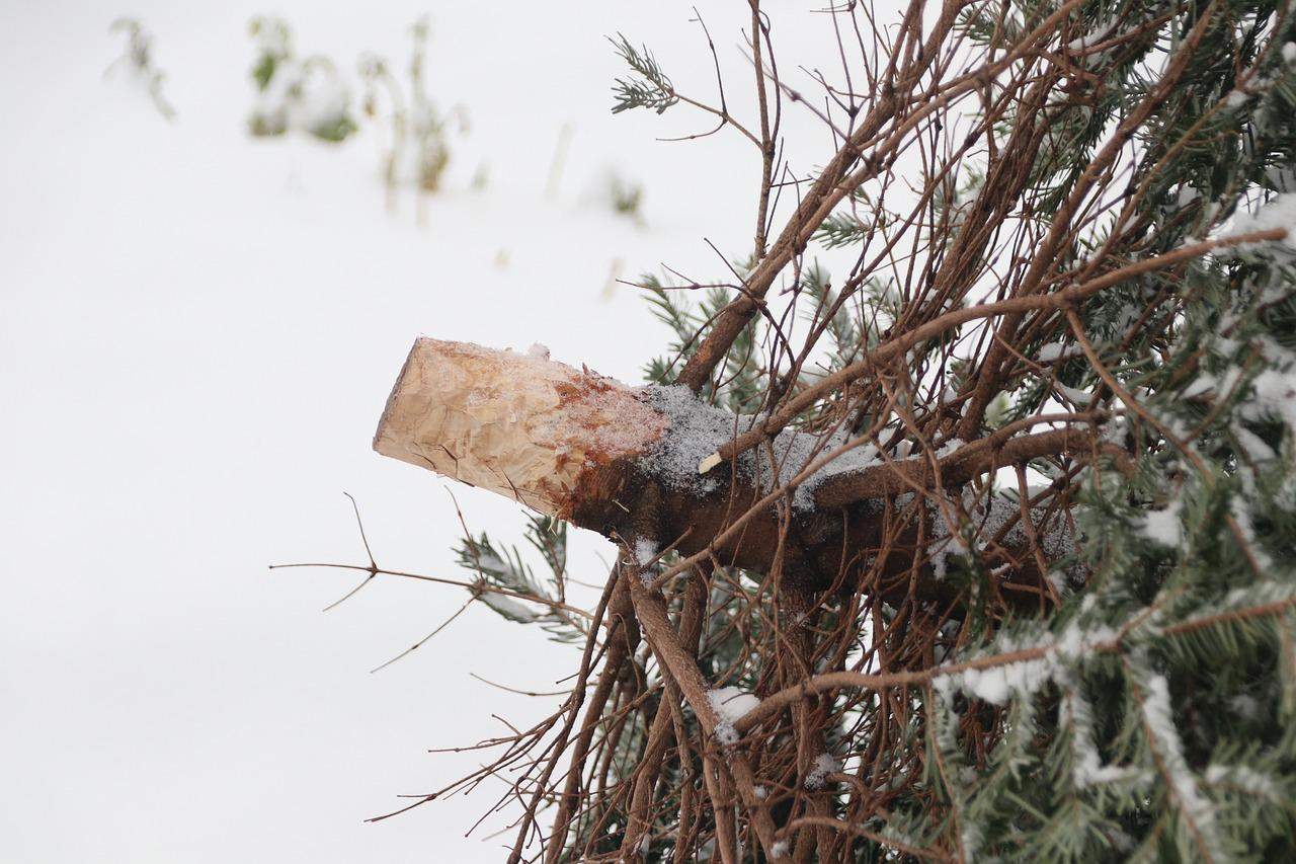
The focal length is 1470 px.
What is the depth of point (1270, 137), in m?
0.725
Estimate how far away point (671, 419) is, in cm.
87.5
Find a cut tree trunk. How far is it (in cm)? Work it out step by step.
Position in the image: (633, 469)
Opposite edges: (399, 386), (1022, 577)
Size in pixels = sqrt((1022 - 399)**2 + (577 - 386)**2) = 652 px
Real size ~ 38.0 cm
Depth = focal length * real size / size in pixels = 1470 * 38.0 / 652 = 85.7 cm
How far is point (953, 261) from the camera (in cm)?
87.4
